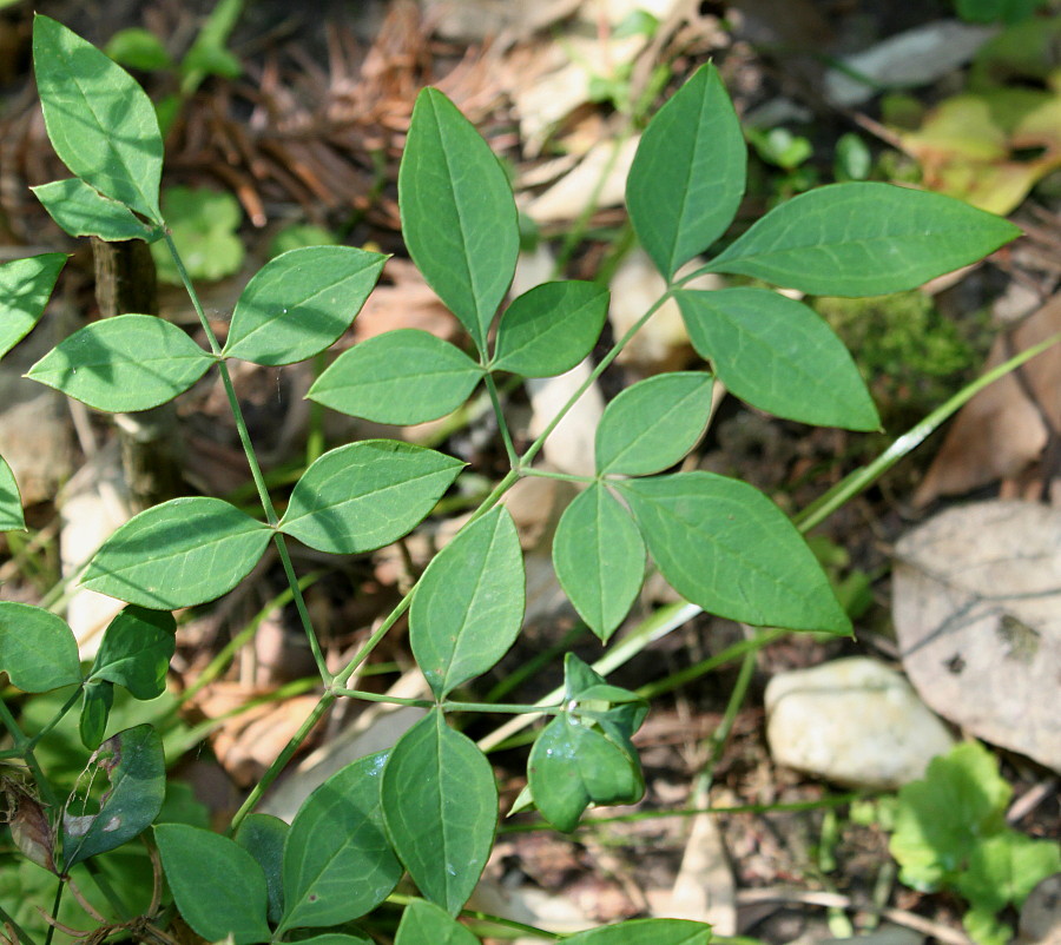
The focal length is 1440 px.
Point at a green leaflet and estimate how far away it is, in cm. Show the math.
Location: (863, 239)
Endpoints: (712, 260), (1016, 228)
Size in pixels = sqrt((1016 - 712)**2 + (260 - 228)**2) = 306 px
Physical size ~ 4.5 cm
Depth = focal length * physical size / size in pixels = 1440 * 4.5 / 306 = 21.2 cm
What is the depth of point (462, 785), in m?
0.202
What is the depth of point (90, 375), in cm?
20.5
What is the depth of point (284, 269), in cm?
21.0
